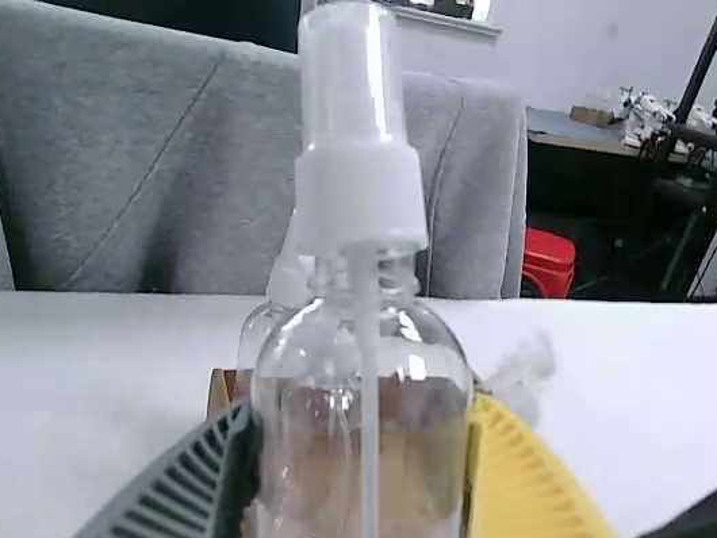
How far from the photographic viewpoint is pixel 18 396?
1.120 feet

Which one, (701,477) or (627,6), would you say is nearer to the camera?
(701,477)

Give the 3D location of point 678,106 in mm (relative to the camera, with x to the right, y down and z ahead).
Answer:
(950, -484, 1867)

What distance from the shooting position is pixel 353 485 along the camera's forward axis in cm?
10.0

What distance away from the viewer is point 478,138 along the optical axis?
513 mm

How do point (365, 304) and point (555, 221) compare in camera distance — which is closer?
point (365, 304)

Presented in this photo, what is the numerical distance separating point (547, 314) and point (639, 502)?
23.6 cm

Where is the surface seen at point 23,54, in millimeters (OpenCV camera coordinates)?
(-212, -136, 384)

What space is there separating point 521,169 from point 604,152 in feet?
4.674

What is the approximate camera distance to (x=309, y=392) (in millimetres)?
101

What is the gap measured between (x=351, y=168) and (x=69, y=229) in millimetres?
394

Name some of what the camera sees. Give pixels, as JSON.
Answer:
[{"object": "clear spray bottle", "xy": [357, 364]}]

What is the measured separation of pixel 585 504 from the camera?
0.087m

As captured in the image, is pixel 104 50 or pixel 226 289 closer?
pixel 104 50

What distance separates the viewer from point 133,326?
42.6 centimetres

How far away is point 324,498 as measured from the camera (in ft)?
0.333

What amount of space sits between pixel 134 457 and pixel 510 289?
0.389 meters

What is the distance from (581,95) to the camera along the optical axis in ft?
6.846
